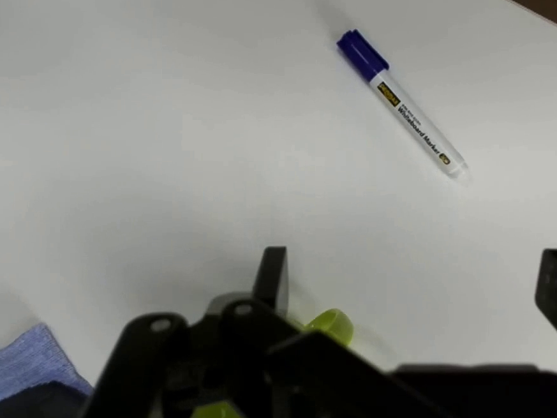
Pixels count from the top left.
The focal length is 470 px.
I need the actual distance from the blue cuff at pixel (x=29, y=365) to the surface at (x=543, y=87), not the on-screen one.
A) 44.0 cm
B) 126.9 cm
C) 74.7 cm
A
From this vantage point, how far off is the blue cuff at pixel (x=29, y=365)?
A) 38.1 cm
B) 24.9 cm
A
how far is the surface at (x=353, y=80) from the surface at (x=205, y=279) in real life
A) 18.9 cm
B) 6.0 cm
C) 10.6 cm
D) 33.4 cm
A
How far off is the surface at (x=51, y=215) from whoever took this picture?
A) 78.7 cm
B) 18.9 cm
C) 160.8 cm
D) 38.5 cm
D
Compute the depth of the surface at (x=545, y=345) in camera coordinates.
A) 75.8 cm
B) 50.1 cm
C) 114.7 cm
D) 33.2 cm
D
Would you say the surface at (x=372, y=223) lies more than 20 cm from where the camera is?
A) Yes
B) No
A
